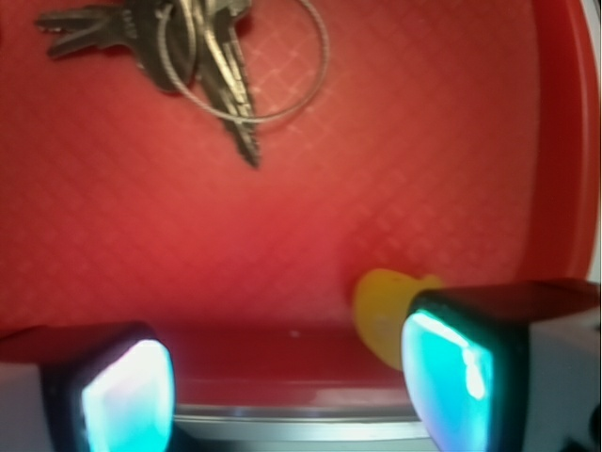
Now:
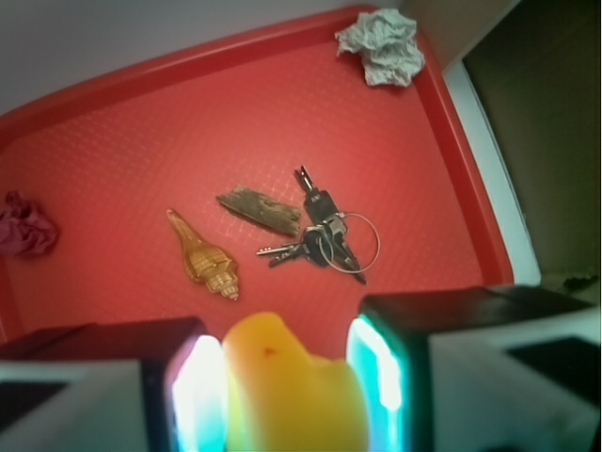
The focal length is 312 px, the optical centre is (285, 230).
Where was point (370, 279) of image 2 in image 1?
[270, 157]
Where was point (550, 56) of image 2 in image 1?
out of view
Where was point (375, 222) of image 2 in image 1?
[332, 29]
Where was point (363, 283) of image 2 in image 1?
[250, 163]
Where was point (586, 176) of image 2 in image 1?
out of view
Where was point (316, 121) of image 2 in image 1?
out of view
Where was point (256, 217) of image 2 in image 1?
out of view
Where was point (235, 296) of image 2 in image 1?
out of view
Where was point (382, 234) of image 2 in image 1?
[337, 65]
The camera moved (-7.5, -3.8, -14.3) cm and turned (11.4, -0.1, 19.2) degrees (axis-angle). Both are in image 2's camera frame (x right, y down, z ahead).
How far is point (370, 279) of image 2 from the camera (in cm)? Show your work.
Same point in image 1: (270, 157)
Lens distortion: small
With the camera's turn undone = (270, 157) rotated by (-11.4, 0.1, -19.2) degrees = (258, 228)
Shift in x = 258 - 370 = -112 px
Pixels from centre = 258 - 285 = -27 px
Depth = (focal length · move right - pixels from centre · move ahead) / shift = (312 · (-7.5) - (-27) · (-14.3)) / (-112) = (-2340 - 386.1) / (-112) = -2726.1 / (-112) = 24.3 cm
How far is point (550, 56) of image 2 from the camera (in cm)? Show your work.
Same point in image 1: out of view, so can't triangulate
Estimated depth ≈ 19.4 cm
